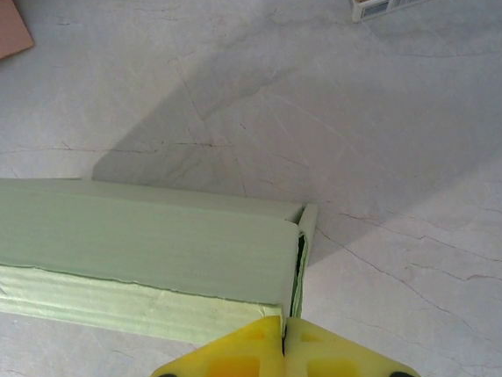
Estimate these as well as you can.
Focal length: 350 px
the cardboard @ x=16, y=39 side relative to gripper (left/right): left
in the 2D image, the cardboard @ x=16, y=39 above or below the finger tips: above
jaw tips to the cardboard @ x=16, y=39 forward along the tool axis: 7.1 in
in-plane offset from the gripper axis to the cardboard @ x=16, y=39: 6.8 in left; 2.8 in up
